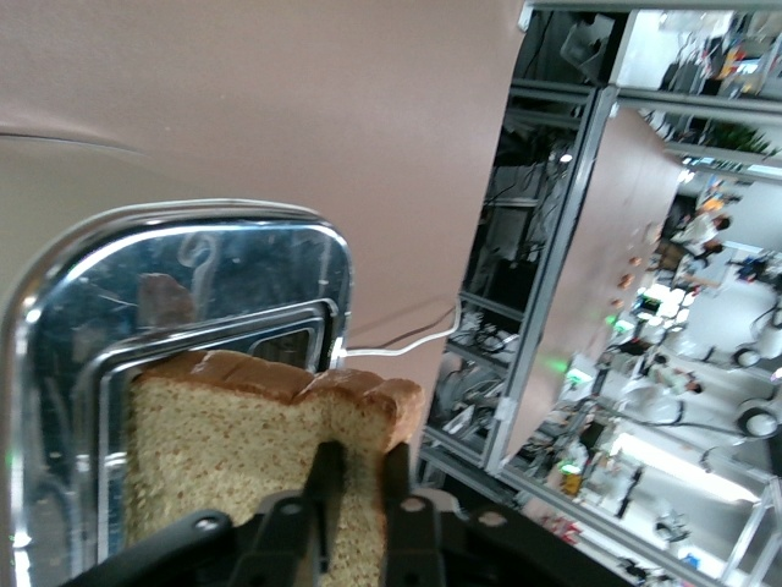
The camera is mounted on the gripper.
The bread @ (x=246, y=459), relative to the gripper: left side or right side? Answer: Left
Find the depth of the bread @ (x=246, y=459). A rough figure will do. Answer: 6 inches
